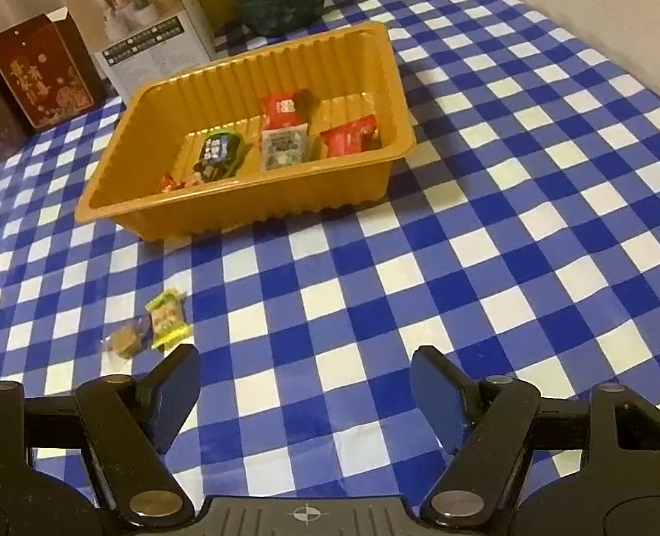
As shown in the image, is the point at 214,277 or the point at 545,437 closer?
the point at 545,437

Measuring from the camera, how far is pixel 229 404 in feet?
1.031

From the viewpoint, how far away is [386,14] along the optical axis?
23.84 inches

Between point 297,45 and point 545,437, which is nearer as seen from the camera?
point 545,437

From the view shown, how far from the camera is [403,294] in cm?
33.6

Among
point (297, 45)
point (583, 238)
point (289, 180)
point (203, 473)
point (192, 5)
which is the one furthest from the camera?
point (192, 5)

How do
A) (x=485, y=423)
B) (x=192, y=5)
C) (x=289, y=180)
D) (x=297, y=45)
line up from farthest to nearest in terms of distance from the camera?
(x=192, y=5) → (x=297, y=45) → (x=289, y=180) → (x=485, y=423)

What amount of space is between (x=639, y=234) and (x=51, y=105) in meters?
0.711

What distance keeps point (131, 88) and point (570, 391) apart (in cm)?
60.8

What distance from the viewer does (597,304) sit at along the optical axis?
290 mm

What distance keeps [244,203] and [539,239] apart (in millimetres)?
218

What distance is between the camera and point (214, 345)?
13.65 inches

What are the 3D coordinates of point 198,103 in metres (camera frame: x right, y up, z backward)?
(-0.138, 0.173, -0.511)

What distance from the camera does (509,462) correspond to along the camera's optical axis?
68 millimetres

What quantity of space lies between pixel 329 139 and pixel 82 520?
39.2 cm

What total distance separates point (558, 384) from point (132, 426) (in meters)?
0.253

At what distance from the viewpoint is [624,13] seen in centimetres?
38.5

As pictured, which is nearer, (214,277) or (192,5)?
(214,277)

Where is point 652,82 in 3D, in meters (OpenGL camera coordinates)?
(0.309, 0.169, -0.395)

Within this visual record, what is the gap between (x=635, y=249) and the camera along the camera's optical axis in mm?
305

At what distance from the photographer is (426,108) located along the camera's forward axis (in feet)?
1.498

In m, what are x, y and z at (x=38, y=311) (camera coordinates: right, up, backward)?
(-0.264, -0.044, -0.414)

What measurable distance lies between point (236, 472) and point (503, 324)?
7.19 inches
